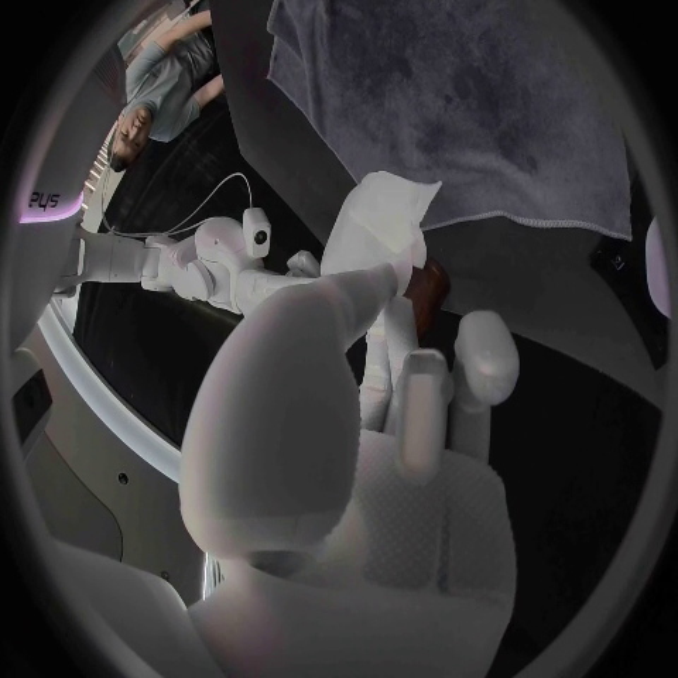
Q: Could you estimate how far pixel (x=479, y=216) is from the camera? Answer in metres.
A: 0.153 metres
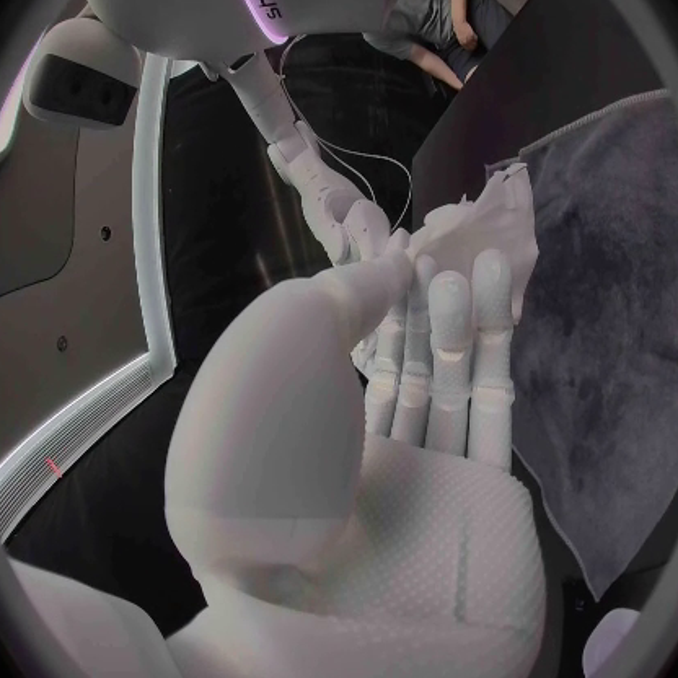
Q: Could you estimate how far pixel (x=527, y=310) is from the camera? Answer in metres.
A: 0.200 metres
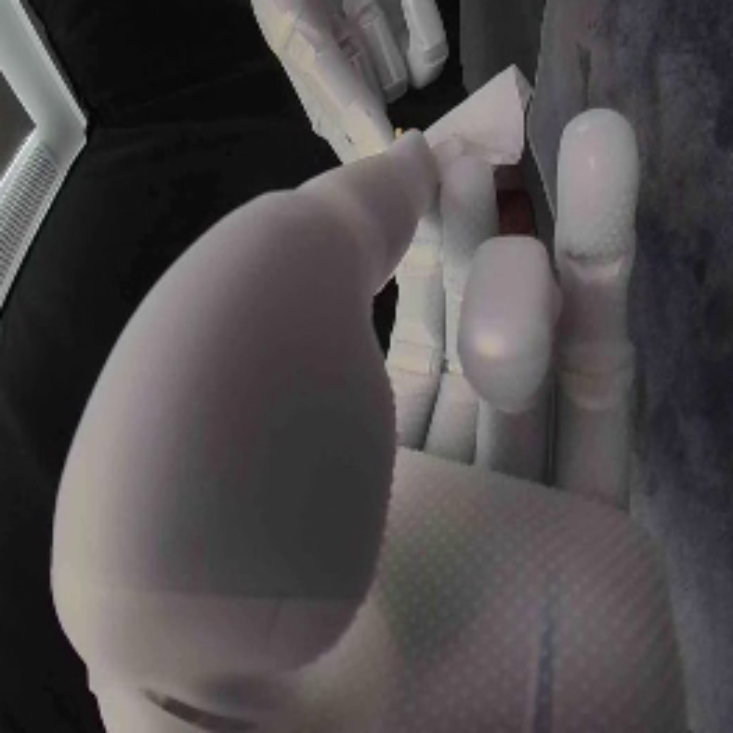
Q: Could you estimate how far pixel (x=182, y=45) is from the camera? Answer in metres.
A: 0.949 metres
